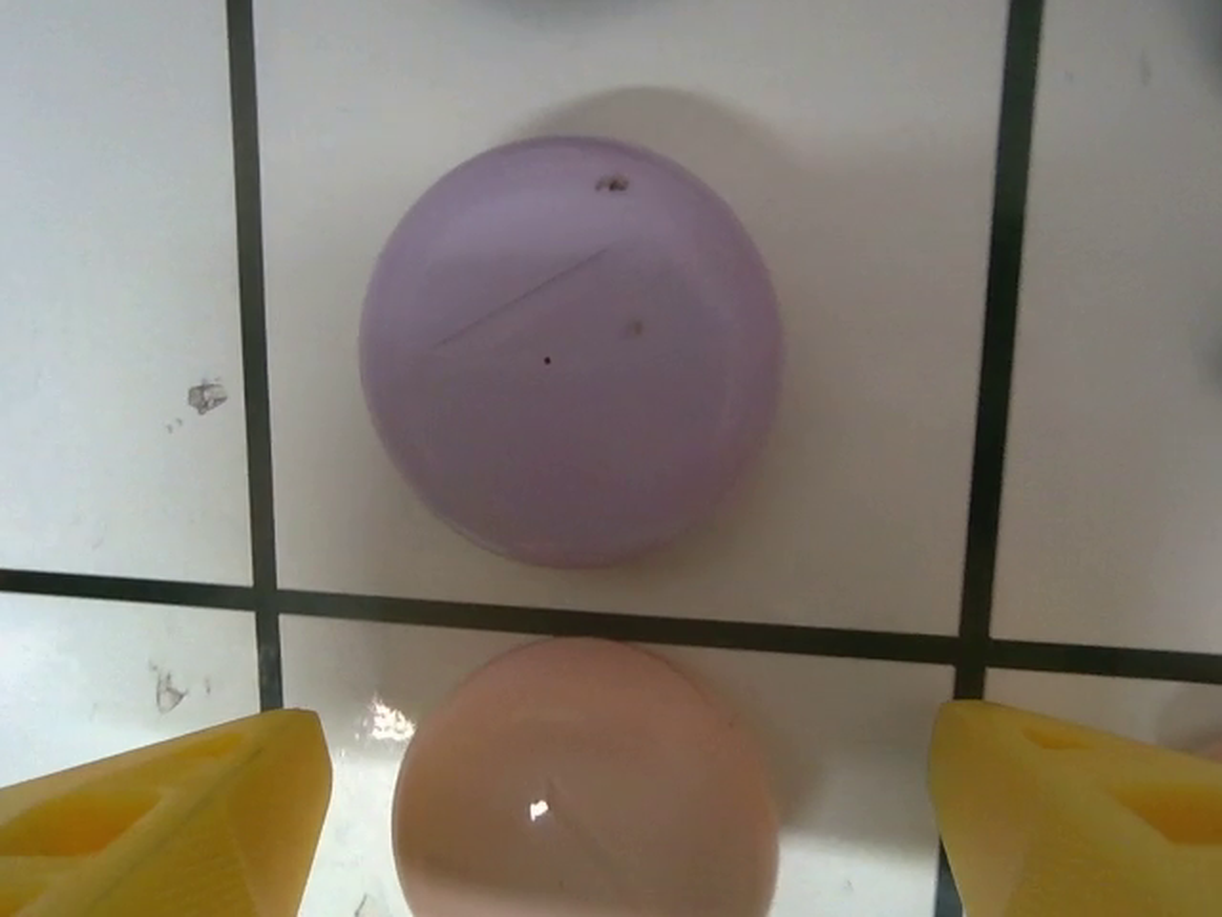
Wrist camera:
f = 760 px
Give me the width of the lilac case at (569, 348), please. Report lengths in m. approx. 0.047 m
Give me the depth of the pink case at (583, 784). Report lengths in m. approx. 0.091 m
